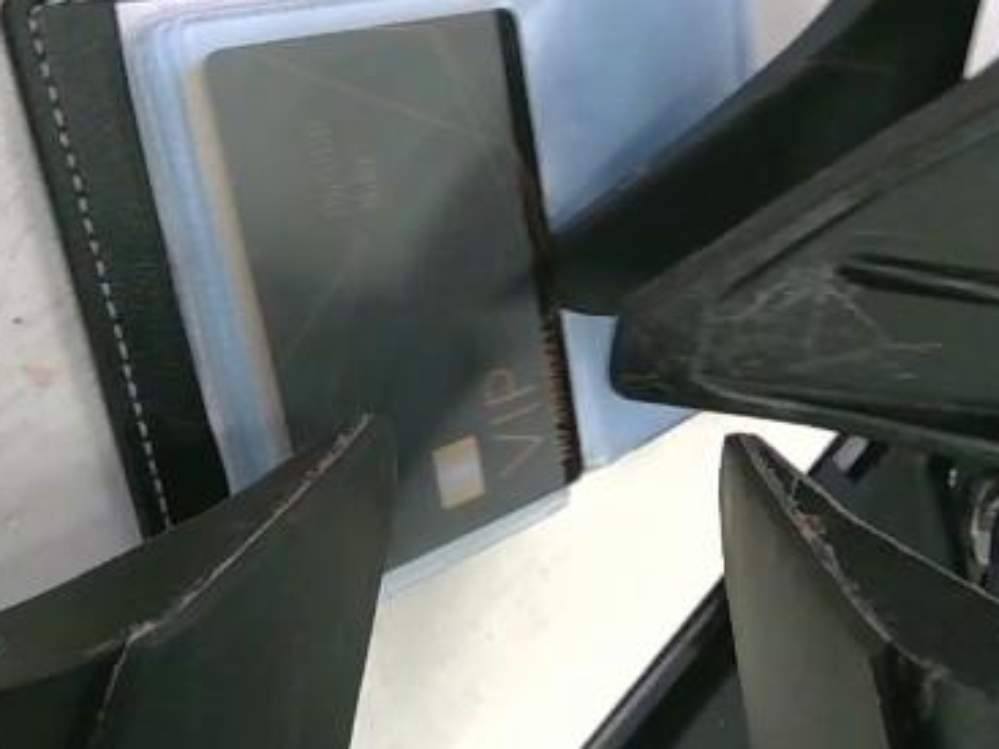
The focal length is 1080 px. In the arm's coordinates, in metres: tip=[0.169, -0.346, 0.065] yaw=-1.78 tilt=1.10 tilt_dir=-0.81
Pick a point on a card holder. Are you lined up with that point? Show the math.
Card holder: pixel (221, 113)
Going straight down, the gripper lands at: (387, 422)
Error right in the image ≈ -0.028 m
Error up in the image ≈ 0.047 m
Image right, in the arm's axes = (cos(yaw), sin(yaw)) = (cos(-1.78), sin(-1.78)) = (-0.208, -0.978)
Image up, in the arm's axes = (-sin(yaw), cos(yaw)) = (0.978, -0.208)
Move = error right × image right + error up × image up = -0.028 × (-0.208, -0.978) + 0.047 × (0.978, -0.208) = (0.052, 0.018) m
Goal = tip + move = (0.169, -0.346) + (0.052, 0.018) = (0.221, -0.328) m
Distance to move = √(0.052² + 0.018²) = 0.055 m
Lined up (within 0.02 m)? 0.055 ≥ 0.02, so no
